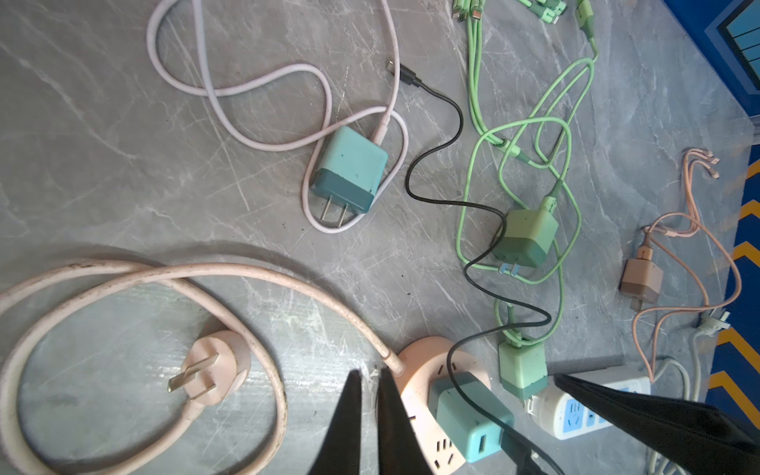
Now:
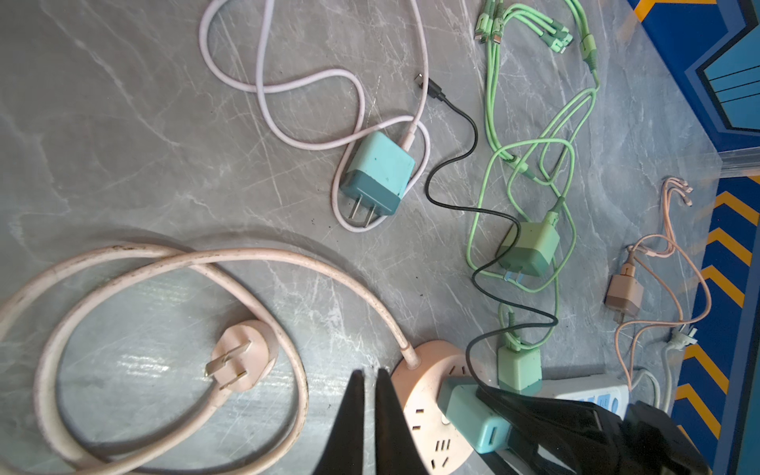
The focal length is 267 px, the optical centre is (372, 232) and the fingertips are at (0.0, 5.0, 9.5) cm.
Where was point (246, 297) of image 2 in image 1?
[216, 307]
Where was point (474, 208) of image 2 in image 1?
[455, 201]
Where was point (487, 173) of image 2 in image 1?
[472, 161]
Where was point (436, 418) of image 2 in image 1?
[431, 422]
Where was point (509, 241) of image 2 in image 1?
[499, 232]
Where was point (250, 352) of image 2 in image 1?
[218, 364]
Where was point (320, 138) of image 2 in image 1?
[285, 138]
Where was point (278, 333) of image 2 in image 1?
[251, 343]
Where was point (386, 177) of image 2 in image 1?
[355, 174]
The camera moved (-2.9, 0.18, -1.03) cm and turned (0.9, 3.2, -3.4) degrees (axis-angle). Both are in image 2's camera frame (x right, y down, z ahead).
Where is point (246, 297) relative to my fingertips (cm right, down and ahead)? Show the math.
Match in image 1: (216, 307)
Lens distortion: small
Corrected for the turn = (216, 307) rotated by (-0.9, -3.2, 3.4) degrees = (190, 304)
Shift in x = 190 - 246 = -56 px
Pixels from centre = 190 - 372 = -182 px
Depth = (focal length * move right - pixels from centre * move ahead) / shift = (267 * (-2.9) - (-182) * (-1.03)) / (-56) = (-774.3 - 187.46) / (-56) = -961.76 / (-56) = 17.2 cm
Right of the camera ≈ -8.1 cm
Down from the camera ≈ 3.9 cm
From the fingertips = (right, down, depth) - fingertips = (-8.1, 3.9, 17.2) - (0.0, 5.0, 9.5) = (-8.1, -1.1, 7.7) cm
Would the fingertips close on that exact spot? no
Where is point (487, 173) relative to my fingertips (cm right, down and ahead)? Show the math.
Match in image 1: (472, 161)
Lens distortion: small
Corrected for the turn = (472, 161) rotated by (-0.9, -3.2, 3.4) degrees = (459, 172)
Shift in x = 459 - 487 = -28 px
Pixels from centre = 459 - 372 = 87 px
Depth = (focal length * move right - pixels from centre * move ahead) / shift = (267 * (-2.9) - 87 * (-1.03)) / (-28) = (-774.3 - (-89.61)) / (-28) = -684.69 / (-28) = 24.5 cm
Right of the camera ≈ 10.5 cm
Down from the camera ≈ -5.0 cm
From the fingertips = (right, down, depth) - fingertips = (10.5, -5.0, 24.5) - (0.0, 5.0, 9.5) = (10.5, -10.0, 15.0) cm
Would the fingertips close on that exact spot? no
